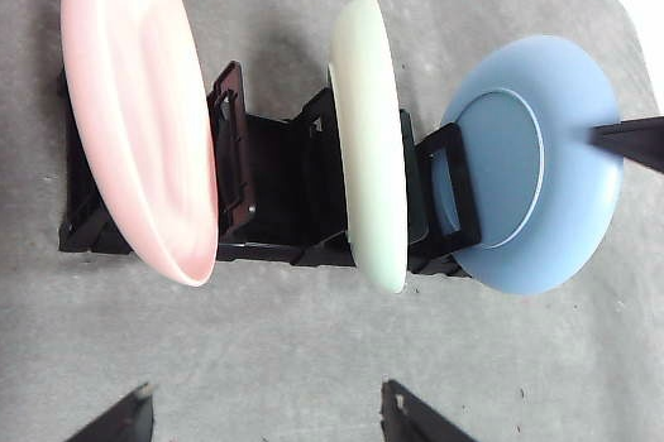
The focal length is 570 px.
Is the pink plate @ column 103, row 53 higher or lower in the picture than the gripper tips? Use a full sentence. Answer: In the picture, the pink plate @ column 103, row 53 appears higher than the gripper tips.
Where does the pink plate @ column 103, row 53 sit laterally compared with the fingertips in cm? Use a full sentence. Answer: The side-to-side move that centers the gripper on the pink plate is 6.5 cm to the left.
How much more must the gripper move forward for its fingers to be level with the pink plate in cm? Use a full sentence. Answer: Projected onto the approach axis, the distance from the fingertips to the pink plate comes to 13.2 cm.
